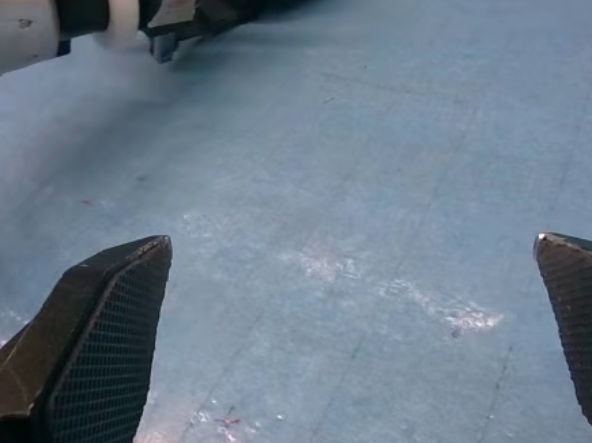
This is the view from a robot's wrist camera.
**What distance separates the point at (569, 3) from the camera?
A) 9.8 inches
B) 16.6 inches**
A) 9.8 inches

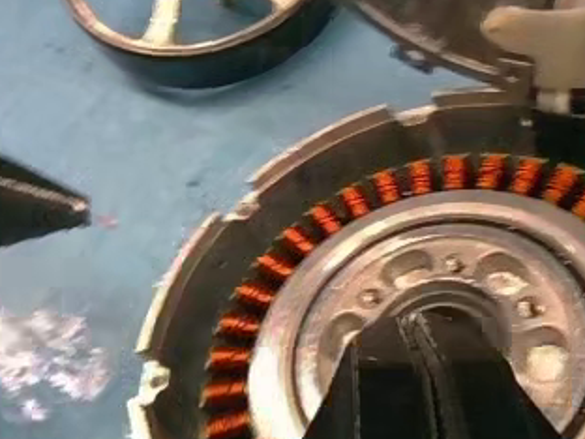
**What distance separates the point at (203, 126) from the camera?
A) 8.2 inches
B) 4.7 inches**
A) 8.2 inches

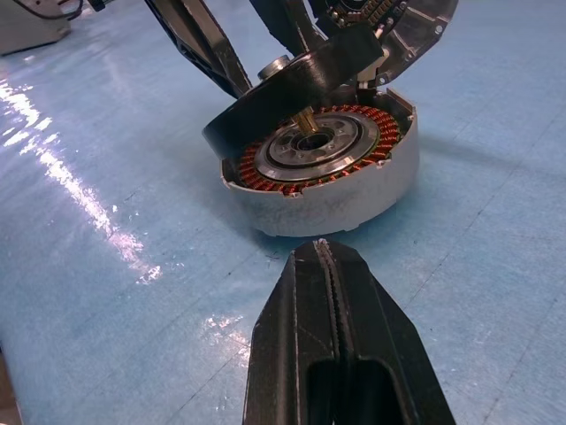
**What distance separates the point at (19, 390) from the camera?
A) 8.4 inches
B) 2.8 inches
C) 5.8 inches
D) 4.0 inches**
C) 5.8 inches

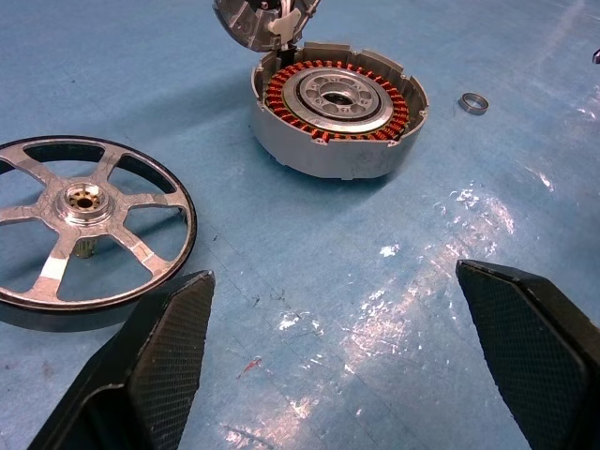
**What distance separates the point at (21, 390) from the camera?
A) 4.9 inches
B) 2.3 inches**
A) 4.9 inches

